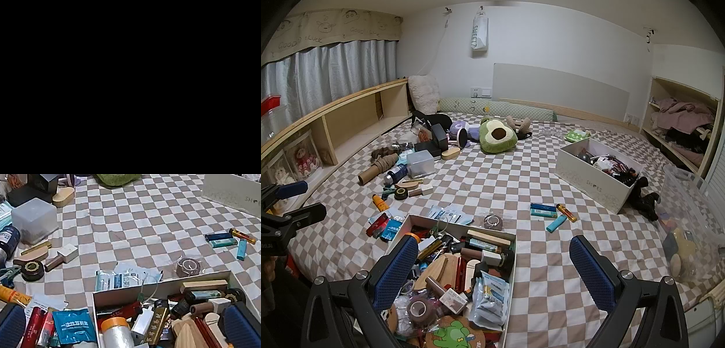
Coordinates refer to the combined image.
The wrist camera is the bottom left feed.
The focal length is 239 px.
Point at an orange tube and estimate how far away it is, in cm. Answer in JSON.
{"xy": [6, 293], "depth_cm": 40.3}
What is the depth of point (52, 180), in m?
0.658
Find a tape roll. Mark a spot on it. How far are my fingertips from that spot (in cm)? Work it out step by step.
Where the fingertips would meet: at (122, 298), depth ≈ 13.1 cm
Tape roll: at (188, 267), depth ≈ 46.9 cm
Ahead = object depth - fingertip depth = 46.9 - 13.1 = 33.8 cm
Right of the fingertips ≈ 13.4 cm
Down from the fingertips ≈ 2.8 cm
Distance = sqrt(ahead^2 + right^2 + down^2) = sqrt(33.8^2 + 13.4^2 + 2.8^2) = 36.5 cm
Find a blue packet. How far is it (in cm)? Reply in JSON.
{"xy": [73, 325], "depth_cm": 35.7}
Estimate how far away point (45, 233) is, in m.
0.580
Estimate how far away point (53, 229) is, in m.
0.603
